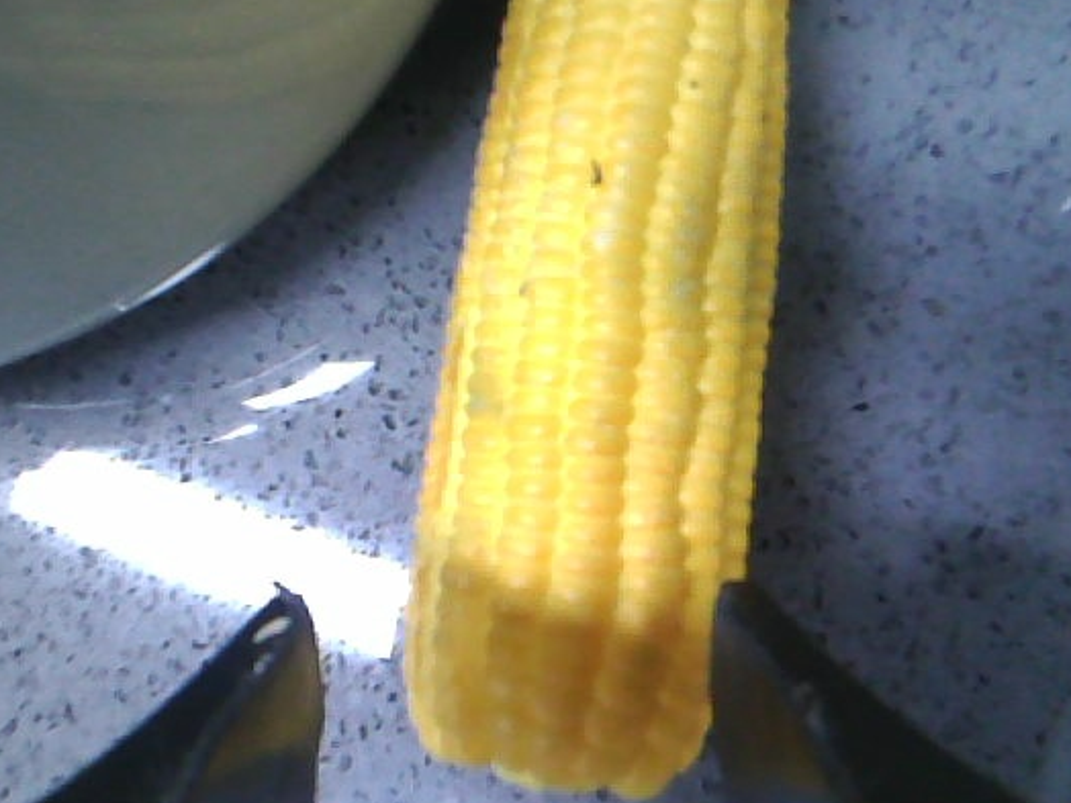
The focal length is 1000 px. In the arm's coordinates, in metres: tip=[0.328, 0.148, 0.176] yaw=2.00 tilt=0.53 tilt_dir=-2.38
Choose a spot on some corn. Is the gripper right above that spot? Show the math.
Corn: at (591, 454)
Where the gripper would land: (536, 645)
Error right in the image ≈ 0.009 m
Error up in the image ≈ 0.024 m
Image right, in the arm's axes = (cos(yaw), sin(yaw)) = (cos(2.00), sin(2.00)) = (-0.416, 0.909)
Image up, in the arm's axes = (-sin(yaw), cos(yaw)) = (-0.909, -0.416)
Move = error right × image right + error up × image up = 0.009 × (-0.416, 0.909) + 0.024 × (-0.909, -0.416) = (-0.026, -0.002) m
Goal = tip + move = (0.328, 0.148) + (-0.026, -0.002) = (0.302, 0.146) m
Length of the move = √((-0.026)² + (-0.002)²) = 0.026 m
Lined up (within 0.02 m)? 0.026 ≥ 0.02, so no
